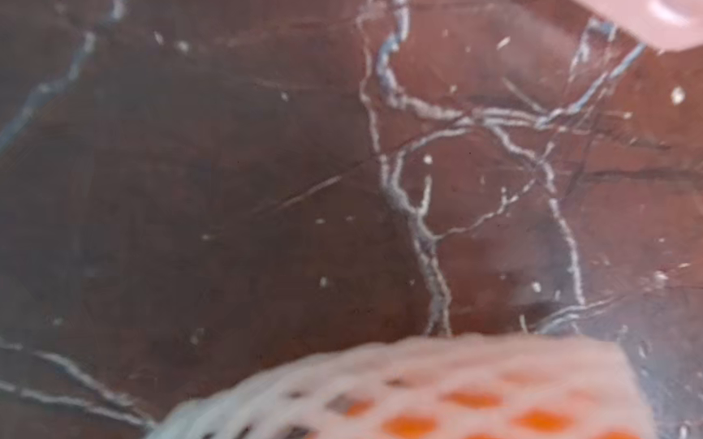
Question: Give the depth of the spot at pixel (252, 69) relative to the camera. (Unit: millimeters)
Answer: 102 mm

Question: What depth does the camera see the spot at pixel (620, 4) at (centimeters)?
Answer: 9.2 cm

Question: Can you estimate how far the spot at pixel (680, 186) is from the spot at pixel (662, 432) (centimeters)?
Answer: 5.5 cm

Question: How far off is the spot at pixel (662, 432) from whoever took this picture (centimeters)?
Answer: 11.6 cm

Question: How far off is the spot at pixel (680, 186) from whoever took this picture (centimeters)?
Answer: 11.1 cm

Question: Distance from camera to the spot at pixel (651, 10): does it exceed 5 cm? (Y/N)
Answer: Y

